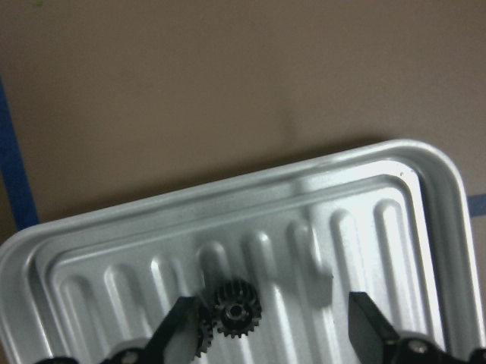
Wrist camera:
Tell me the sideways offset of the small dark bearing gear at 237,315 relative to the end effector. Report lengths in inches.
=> 0.6 in to the left or so.
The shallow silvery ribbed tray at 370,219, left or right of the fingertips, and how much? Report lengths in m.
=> Estimate: 0.044 m to the right.
